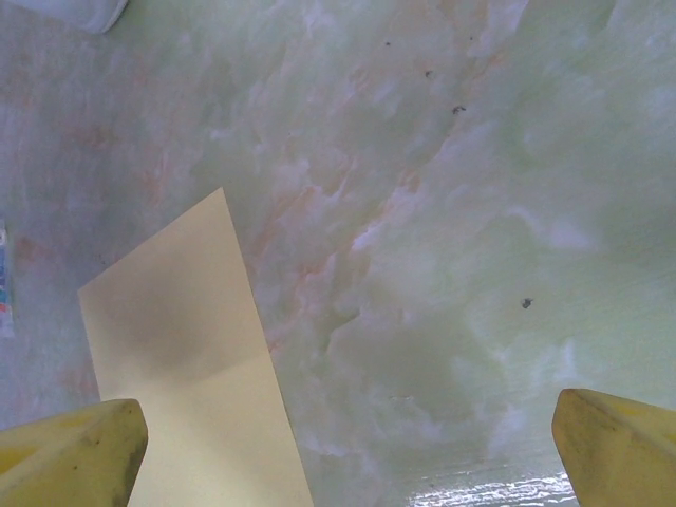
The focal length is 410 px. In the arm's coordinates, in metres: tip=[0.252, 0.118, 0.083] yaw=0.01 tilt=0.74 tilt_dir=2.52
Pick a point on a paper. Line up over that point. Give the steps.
Paper: at (174, 332)
Spot straight below the gripper: (464, 346)
Gap right in the image ≈ -0.182 m
Gap up in the image ≈ -0.013 m (as if seen from straight overhead; perspective puts the point's pixel above the landing spot)
Image right, in the arm's axes = (cos(yaw), sin(yaw)) = (cos(0.01), sin(0.01)) = (1.000, 0.010)
Image up, in the arm's axes = (-sin(yaw), cos(yaw)) = (-0.010, 1.000)
Move = gap right × image right + gap up × image up = -0.182 × (1.000, 0.010) + (-0.013) × (-0.010, 1.000) = (-0.182, -0.015) m
Target = tip + move = (0.252, 0.118) + (-0.182, -0.015) = (0.070, 0.103) m
Distance to move = √((-0.182)² + (-0.015)²) = 0.183 m
Lined up before moving (within 0.02 m)? 0.183 ≥ 0.02, so no
